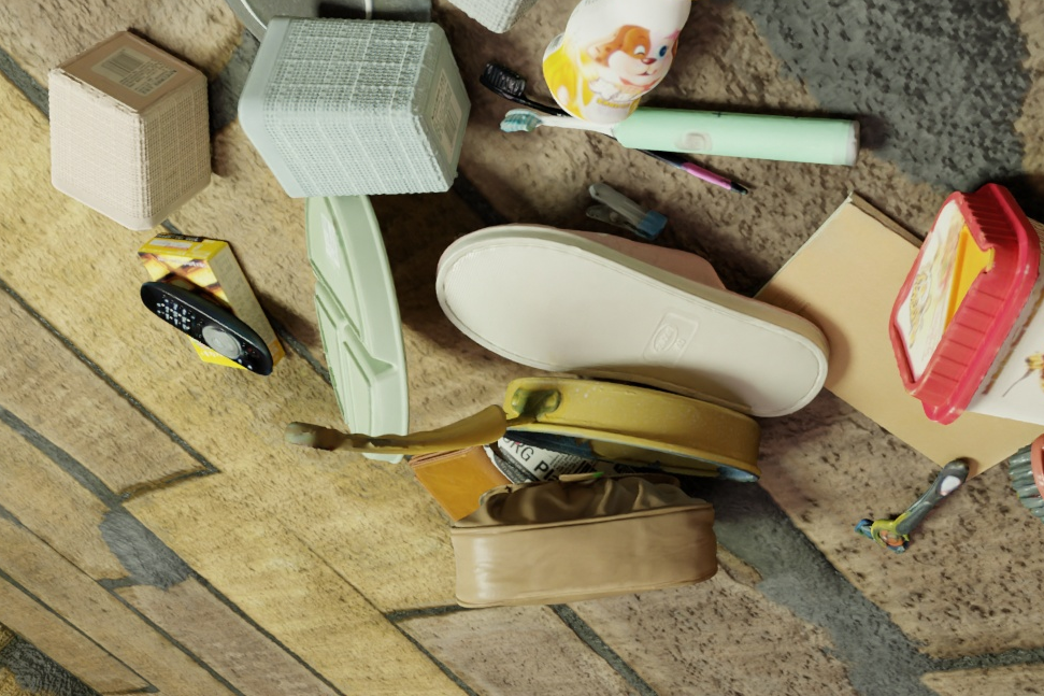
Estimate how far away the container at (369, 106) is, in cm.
62.5
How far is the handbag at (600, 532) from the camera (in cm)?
78.0
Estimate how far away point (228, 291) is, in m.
0.910
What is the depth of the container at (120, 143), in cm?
75.3
